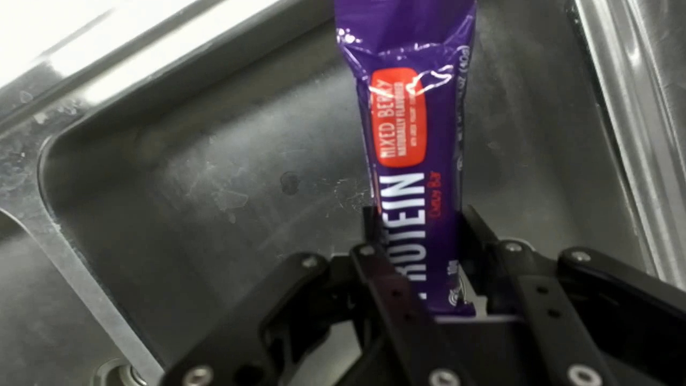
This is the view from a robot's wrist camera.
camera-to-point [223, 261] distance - 42 cm
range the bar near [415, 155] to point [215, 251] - 33 cm
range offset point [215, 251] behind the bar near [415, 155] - 27 cm
